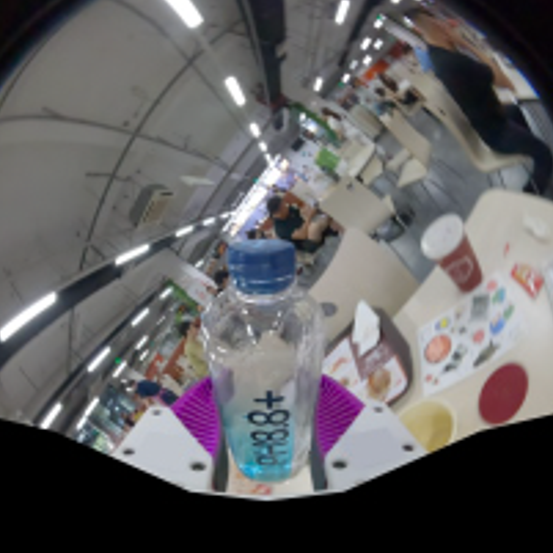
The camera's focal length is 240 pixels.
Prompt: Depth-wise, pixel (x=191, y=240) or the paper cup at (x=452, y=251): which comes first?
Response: It looks like the paper cup at (x=452, y=251) is nearer.

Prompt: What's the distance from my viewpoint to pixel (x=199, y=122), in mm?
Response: 3832 millimeters.

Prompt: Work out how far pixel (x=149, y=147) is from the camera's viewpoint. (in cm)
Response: Maybe 314.4 centimeters.

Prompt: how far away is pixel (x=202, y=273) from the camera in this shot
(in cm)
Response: The camera is 719.7 centimeters from pixel (x=202, y=273).

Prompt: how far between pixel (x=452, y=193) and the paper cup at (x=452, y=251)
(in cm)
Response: Close to 210.0 centimeters.

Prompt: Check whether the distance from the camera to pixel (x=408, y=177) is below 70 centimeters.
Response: no

